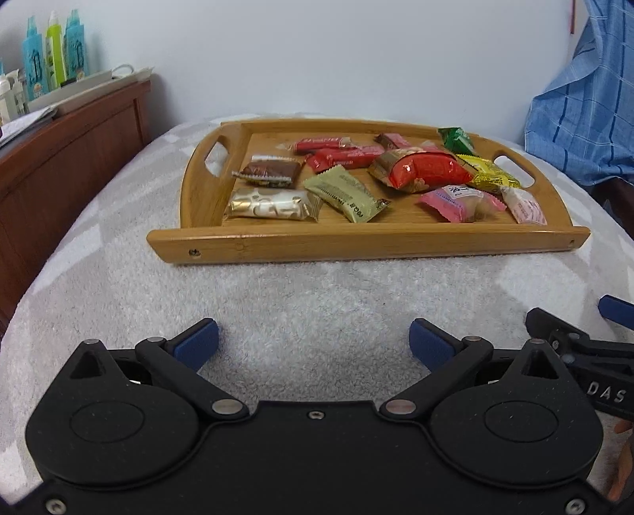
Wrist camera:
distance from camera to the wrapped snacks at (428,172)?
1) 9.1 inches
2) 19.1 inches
1)

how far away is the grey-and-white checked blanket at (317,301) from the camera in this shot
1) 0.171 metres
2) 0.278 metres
1)

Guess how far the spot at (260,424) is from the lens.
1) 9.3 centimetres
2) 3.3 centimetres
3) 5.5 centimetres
3)

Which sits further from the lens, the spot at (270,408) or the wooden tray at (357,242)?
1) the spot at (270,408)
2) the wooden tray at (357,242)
2)

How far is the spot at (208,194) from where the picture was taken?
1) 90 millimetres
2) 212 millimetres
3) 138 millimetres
2)

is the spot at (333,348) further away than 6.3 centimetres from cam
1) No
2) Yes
2)

